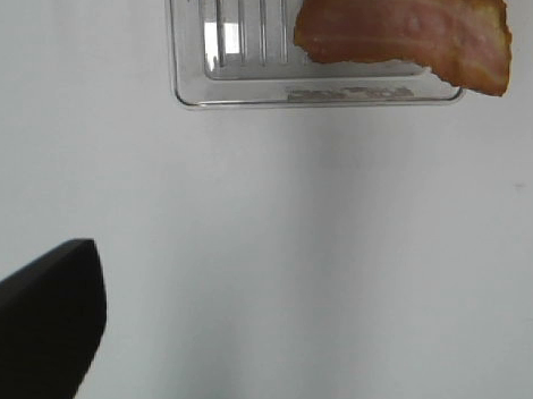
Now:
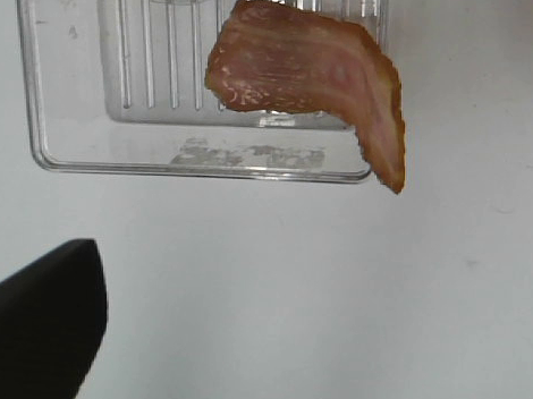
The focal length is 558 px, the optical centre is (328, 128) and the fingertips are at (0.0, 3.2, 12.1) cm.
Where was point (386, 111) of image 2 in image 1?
[488, 31]
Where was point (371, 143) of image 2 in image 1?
[463, 67]
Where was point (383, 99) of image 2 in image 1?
[483, 23]
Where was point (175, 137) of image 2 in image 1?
[272, 86]
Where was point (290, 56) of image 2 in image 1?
[369, 12]
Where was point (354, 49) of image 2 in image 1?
out of view
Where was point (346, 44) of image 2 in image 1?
out of view
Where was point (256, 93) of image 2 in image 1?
[340, 46]
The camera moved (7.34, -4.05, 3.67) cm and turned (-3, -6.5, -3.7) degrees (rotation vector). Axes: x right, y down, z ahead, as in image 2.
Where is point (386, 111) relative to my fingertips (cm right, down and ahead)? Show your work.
Match in image 1: (488, 31)
Lens distortion: small
Corrected for the turn = (488, 31) rotated by (3, 6.5, 3.7) degrees = (569, 9)
Disparity in x = 569 − 386 = 183 px
Pixels from centre = 569 − 328 = 241 px
Depth = (focal length × move right − pixels from centre × move ahead) ÷ disparity = (558 × 7.34 − 241 × 3.67) ÷ 183 = (4095.72 − 884.47) ÷ 183 = 3211.25 ÷ 183 = 17.5 cm
Right of the camera = (x − centre x) × depth ÷ focal length = (386 − 328) × 17.5 ÷ 558 = 1.8 cm
Down from the camera = (y − centre y) × depth ÷ focal length = (111 − 128) × 17.5 ÷ 558 = -0.5 cm
From the fingertips = (right, down, depth) − fingertips = (1.8, -0.5, 17.5) − (0.0, 3.2, 12.1) = (1.8, -3.7, 5.4) cm
If I closed now, would that point be between the fingertips? no
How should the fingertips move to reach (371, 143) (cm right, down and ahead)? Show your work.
Match in image 1: (463, 67)
Lens distortion: small
Corrected for the turn = (463, 67) rotated by (3, 6.5, 3.7) degrees = (538, 46)
Disparity in x = 538 − 371 = 167 px
Pixels from centre = 538 − 328 = 210 px
Depth = (focal length × move right − pixels from centre × move ahead) ÷ disparity = (558 × 7.34 − 210 × 3.67) ÷ 167 = (4095.72 − 770.7) ÷ 167 = 3325.02 ÷ 167 = 19.9 cm
Right of the camera = (x − centre x) × depth ÷ focal length = (371 − 328) × 19.9 ÷ 558 = 1.5 cm
Down from the camera = (y − centre y) × depth ÷ focal length = (143 − 128) × 19.9 ÷ 558 = 0.5 cm
From the fingertips = (right, down, depth) − fingertips = (1.5, 0.5, 19.9) − (0.0, 3.2, 12.1) = (1.5, -2.7, 7.8) cm
If I closed now, would that point be between the fingertips? no
